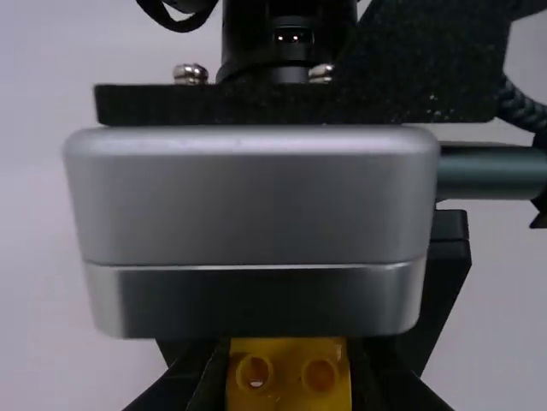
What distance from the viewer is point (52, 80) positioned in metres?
0.266

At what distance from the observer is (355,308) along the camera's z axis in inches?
1.73

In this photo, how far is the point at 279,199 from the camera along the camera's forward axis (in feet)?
0.128

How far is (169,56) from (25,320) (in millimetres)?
215

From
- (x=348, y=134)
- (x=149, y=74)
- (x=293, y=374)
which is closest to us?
(x=348, y=134)

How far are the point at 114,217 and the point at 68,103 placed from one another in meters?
0.266

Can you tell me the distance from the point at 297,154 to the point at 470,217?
0.176 metres

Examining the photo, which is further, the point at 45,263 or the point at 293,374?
the point at 45,263

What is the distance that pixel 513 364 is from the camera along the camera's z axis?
0.142 m

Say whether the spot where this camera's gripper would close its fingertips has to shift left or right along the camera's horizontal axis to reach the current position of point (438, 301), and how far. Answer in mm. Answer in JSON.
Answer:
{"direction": "right", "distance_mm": 43}

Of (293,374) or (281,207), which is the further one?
(293,374)

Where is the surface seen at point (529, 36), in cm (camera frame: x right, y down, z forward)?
(19.9, -13.8, 26.5)

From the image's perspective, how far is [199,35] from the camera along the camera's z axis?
0.290m

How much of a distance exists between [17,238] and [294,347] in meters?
0.184

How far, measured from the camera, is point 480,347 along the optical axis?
146mm

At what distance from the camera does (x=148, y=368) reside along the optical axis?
14.8cm

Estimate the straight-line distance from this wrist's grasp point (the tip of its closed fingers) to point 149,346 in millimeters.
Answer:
89

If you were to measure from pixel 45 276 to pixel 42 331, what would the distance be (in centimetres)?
2.9

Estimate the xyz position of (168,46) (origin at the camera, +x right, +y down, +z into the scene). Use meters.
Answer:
(-0.096, -0.138, 0.283)

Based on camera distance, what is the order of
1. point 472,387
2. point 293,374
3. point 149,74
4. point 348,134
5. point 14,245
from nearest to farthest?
point 348,134 → point 293,374 → point 472,387 → point 14,245 → point 149,74

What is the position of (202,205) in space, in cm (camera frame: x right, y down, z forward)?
(-0.9, 0.0, 3.9)

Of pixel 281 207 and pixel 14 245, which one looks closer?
pixel 281 207

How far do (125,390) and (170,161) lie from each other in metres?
0.146

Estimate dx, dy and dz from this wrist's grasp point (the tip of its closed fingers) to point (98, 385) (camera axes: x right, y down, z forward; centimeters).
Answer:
(-8.0, 4.3, 5.0)

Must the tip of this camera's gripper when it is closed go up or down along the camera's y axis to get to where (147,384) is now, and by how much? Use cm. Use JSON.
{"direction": "down", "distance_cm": 4.2}

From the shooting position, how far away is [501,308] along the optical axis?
155mm

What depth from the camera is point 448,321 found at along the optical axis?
153 millimetres
